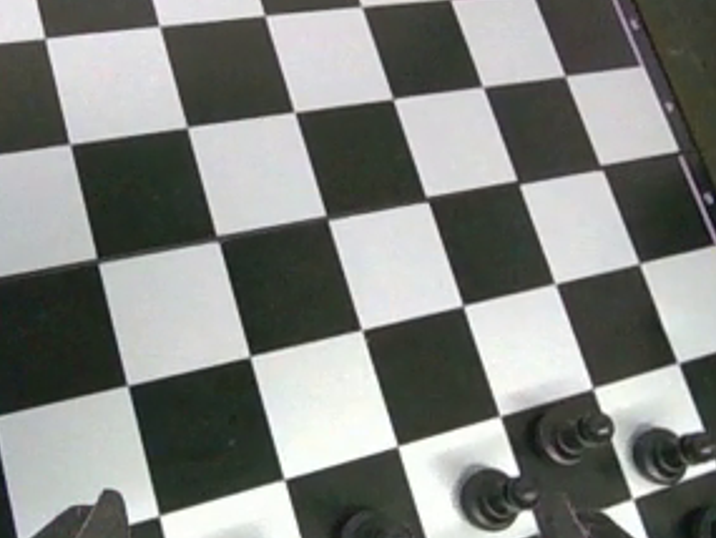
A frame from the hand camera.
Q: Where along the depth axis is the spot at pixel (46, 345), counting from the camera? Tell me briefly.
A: Around 23.4 cm.
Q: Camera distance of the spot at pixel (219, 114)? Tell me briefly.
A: About 26.9 cm from the camera.
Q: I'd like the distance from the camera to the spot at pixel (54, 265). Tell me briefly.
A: Estimated at 24.1 cm.
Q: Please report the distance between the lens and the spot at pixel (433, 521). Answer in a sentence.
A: It's about 25.4 cm away.
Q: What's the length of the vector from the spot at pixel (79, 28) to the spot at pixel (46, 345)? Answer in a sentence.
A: The distance is about 8.8 cm.
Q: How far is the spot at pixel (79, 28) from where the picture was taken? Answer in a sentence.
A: Its depth is about 26.2 cm.
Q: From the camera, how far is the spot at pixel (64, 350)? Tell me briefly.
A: About 23.6 cm.
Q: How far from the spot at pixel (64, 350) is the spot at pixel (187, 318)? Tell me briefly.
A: 3.1 cm
